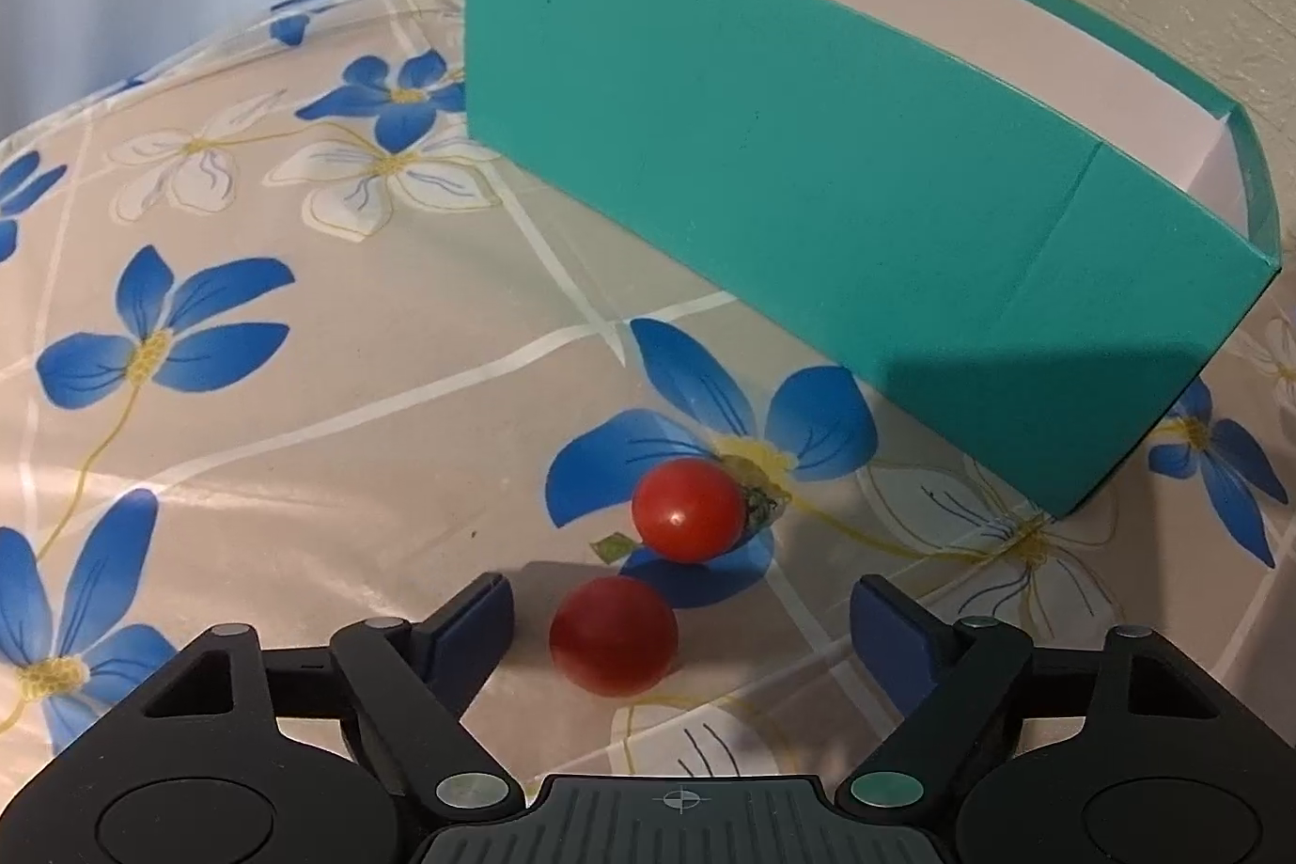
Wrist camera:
In real life, the one that is shorter in length out of the cherry tomato at (611, 629) and the teal box at (976, 193) is the cherry tomato.
Since the cherry tomato at (611, 629) won't move, the teal box at (976, 193) must go to the left in the image to meet it.
Toward the flowered cloth at (261, 350), the teal box at (976, 193) must move in the image in this vertical direction: down.
Considering only the image's vertical axis, the way the teal box at (976, 193) lies from the cherry tomato at (611, 629) is up.
The teal box at (976, 193), compared to the flowered cloth at (261, 350), appears on the right side in the image.
